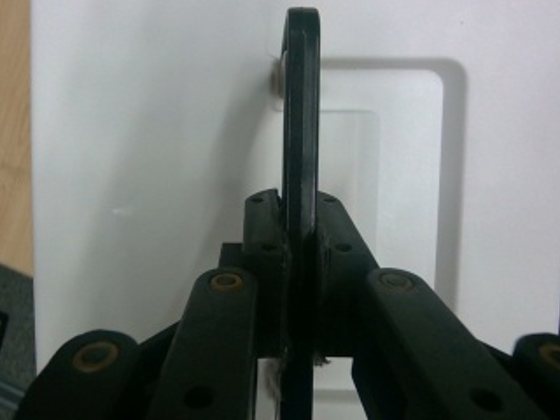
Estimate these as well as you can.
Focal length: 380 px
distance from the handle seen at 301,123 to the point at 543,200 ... 156 millimetres.
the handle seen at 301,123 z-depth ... 87 millimetres.
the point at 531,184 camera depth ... 187 millimetres.
